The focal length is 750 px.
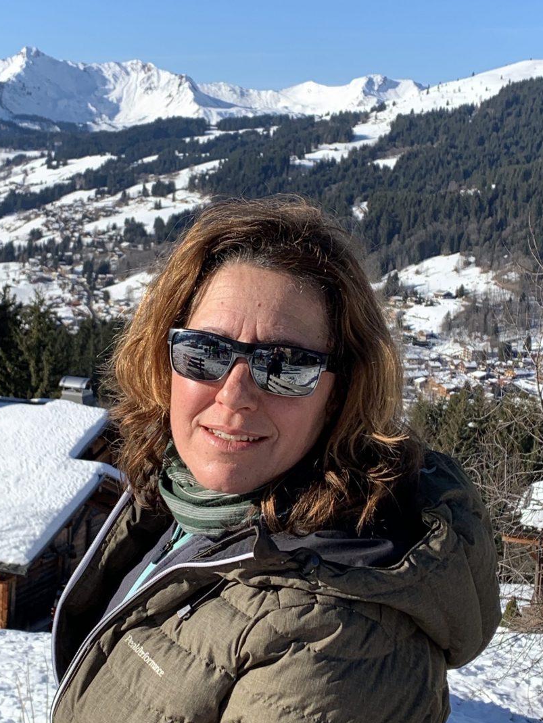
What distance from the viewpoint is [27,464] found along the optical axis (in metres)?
13.6

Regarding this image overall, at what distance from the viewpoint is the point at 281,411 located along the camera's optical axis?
57.1 inches

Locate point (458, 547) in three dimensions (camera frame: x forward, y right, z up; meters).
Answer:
(1.28, 0.32, -0.32)

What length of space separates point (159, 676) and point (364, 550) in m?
0.40

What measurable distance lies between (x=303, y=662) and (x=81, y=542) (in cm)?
1396

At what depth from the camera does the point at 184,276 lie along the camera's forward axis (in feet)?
5.35

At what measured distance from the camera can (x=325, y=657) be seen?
1064mm

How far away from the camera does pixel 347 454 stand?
146 centimetres

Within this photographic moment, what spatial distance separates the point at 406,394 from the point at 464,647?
653 mm

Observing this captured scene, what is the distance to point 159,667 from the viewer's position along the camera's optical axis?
1.23 metres

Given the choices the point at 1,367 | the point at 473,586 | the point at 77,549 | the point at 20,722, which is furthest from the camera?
the point at 1,367

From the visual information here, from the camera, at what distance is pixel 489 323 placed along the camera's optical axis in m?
10.8

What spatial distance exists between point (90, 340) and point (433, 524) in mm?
42817

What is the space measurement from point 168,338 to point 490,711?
254 inches

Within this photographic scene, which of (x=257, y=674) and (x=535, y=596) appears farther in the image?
(x=535, y=596)

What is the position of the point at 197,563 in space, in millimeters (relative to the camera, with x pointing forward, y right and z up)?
(1245, -125, -340)

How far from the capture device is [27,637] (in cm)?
1029

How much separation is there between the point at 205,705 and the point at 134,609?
26cm

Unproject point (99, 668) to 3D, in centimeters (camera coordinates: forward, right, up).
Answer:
(140, -33, -58)

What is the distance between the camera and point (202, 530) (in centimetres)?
148

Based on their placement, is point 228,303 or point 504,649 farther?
point 504,649

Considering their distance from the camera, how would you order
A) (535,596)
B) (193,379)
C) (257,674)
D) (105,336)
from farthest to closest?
(105,336), (535,596), (193,379), (257,674)

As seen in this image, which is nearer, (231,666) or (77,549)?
(231,666)
